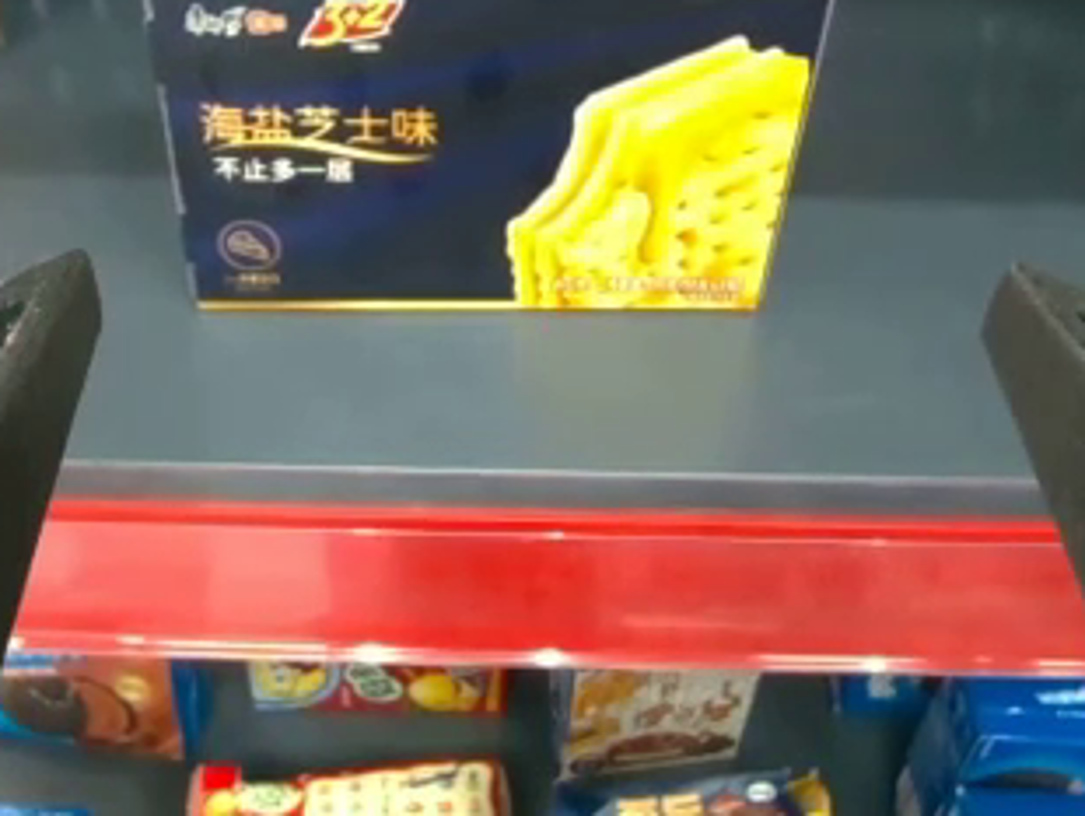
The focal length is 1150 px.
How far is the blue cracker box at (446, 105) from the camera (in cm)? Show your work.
Real size ≈ 15.7 cm
Edge pixels: (161, 103), (805, 108)
Apparent size = sqrt((805 - 161)^2 + (108 - 103)^2) = 644 px
Distance from the camera = focal length * real size / apparent size = 1150 * 15.7 / 644 = 28.0 cm
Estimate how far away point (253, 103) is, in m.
0.28
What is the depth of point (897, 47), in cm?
44.0
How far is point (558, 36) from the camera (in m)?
0.27
